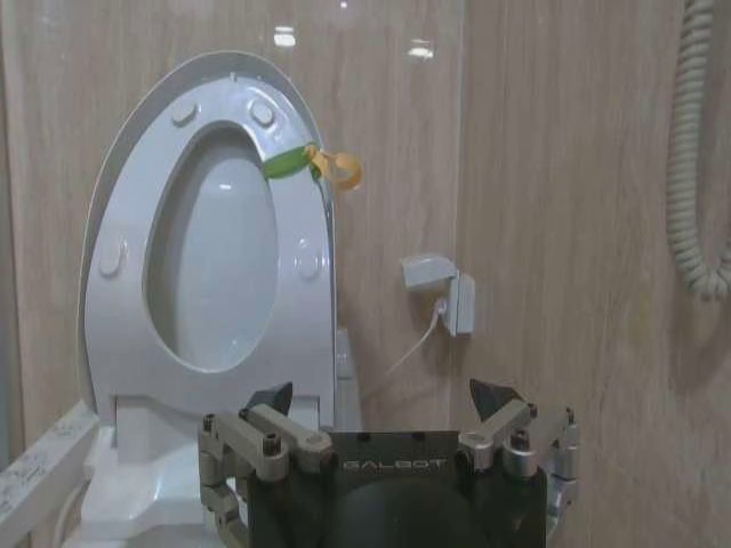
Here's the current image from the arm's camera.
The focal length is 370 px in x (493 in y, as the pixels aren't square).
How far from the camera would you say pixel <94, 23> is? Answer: 34.5 in from the camera.
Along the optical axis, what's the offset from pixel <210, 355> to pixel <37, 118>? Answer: It's 9.9 in farther away.
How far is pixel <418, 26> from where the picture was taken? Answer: 37.1 in or so.
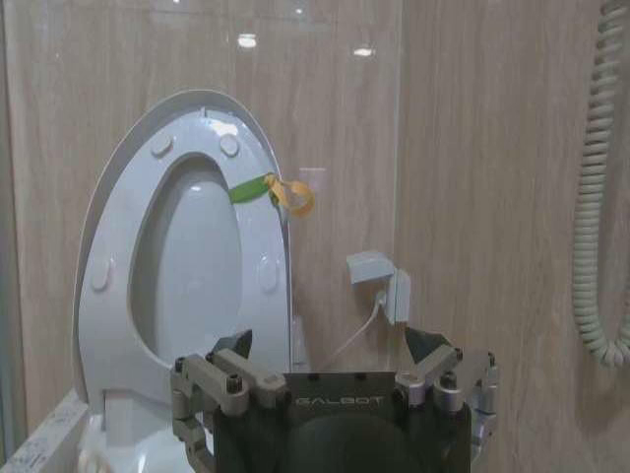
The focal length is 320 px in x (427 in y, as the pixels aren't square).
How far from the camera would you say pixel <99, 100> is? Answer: 35.4 in from the camera.
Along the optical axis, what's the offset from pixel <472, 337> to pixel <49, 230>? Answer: It's 14.6 in farther away.
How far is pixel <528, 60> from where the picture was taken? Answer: 16.7 in or so.
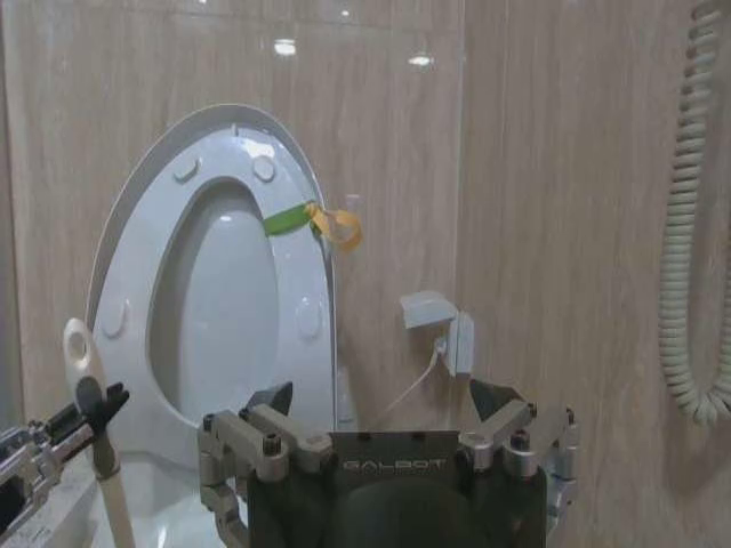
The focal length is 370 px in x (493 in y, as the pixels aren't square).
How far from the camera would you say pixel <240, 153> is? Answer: 25.5 in from the camera.
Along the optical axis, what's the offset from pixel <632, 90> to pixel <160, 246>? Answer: It's 8.4 in farther away.
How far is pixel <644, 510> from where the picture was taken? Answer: 14.4 in or so.
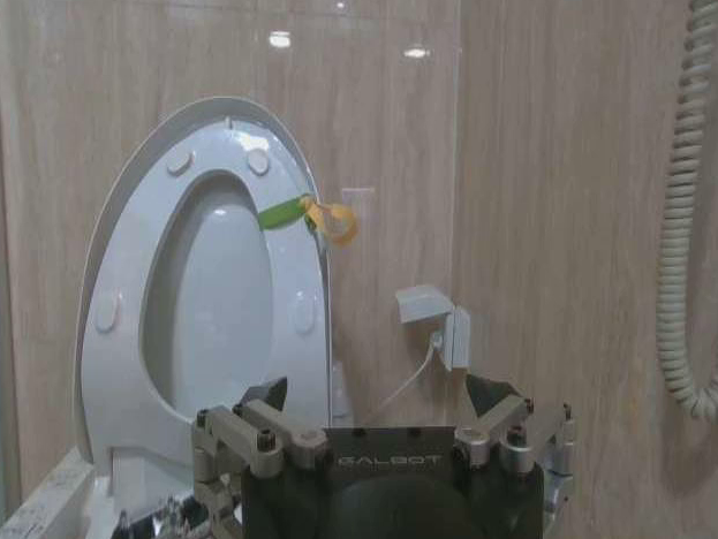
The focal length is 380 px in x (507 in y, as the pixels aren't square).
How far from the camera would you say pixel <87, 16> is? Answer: 34.9 in from the camera.
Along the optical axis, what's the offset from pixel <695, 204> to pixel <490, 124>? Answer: It's 18.2 in farther away.
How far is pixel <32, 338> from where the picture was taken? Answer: 36.9 in or so.
